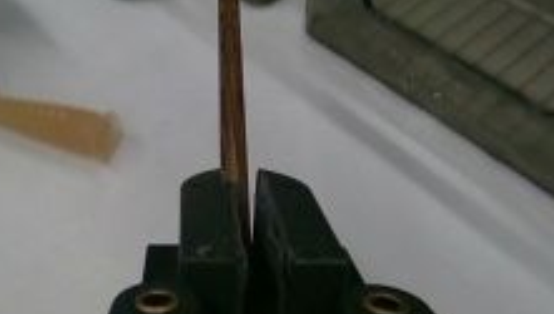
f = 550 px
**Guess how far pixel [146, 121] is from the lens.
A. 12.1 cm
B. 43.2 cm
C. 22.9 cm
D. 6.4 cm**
C.

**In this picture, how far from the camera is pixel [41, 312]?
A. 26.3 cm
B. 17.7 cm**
B.

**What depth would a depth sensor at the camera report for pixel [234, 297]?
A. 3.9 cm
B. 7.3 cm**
B.

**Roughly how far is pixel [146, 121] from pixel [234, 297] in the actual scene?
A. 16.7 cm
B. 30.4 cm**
A.

